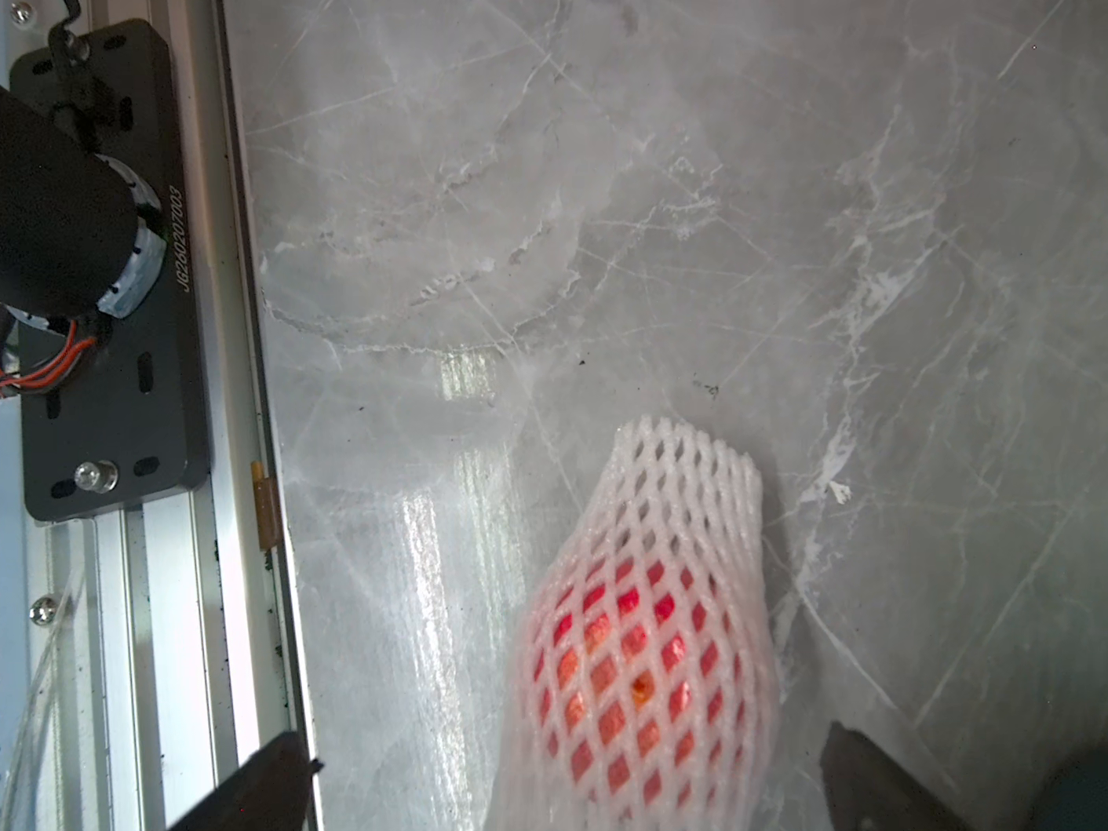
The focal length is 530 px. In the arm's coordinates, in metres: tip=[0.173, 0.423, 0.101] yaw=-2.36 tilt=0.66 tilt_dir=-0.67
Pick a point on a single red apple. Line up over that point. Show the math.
Single red apple: at (634, 681)
Where the gripper would land: (586, 704)
Offset right in the image ≈ 0.012 m
Offset up in the image ≈ 0.005 m
Image right, in the arm's axes = (cos(yaw), sin(yaw)) = (cos(-2.36), sin(-2.36)) = (-0.710, -0.704)
Image up, in the arm's axes = (-sin(yaw), cos(yaw)) = (0.704, -0.710)
Move = offset right * image right + offset up * image up = 0.012 * (-0.710, -0.704) + 0.005 * (0.704, -0.710) = (-0.005, -0.012) m
Target = tip + move = (0.173, 0.423) + (-0.005, -0.012) = (0.168, 0.411) m
Length of the move = sqrt((-0.005)^2 + (-0.012)^2) = 0.013 m
Lined up before the move (within 0.02 m)? 0.013 < 0.02, so yes
